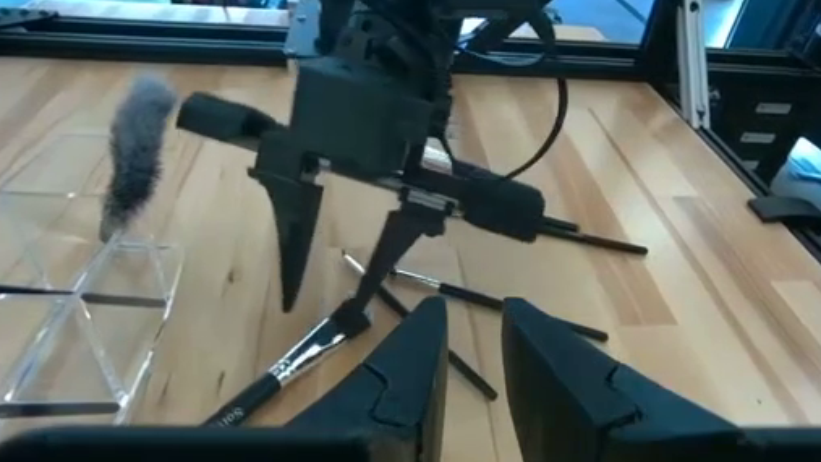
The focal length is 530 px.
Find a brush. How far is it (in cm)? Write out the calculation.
Position in the image: (146, 106)
Opposite edges: (118, 230), (152, 77)
Apparent span = √((152 − 118)² + (230 − 77)²) = 157 px
Physical span ≈ 6.8 cm
Depth = focal length × physical span / apparent span = 530 × 6.8 / 157 = 23.0 cm
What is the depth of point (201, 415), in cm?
25.4
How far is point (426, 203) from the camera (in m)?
0.246
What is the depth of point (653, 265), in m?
0.368
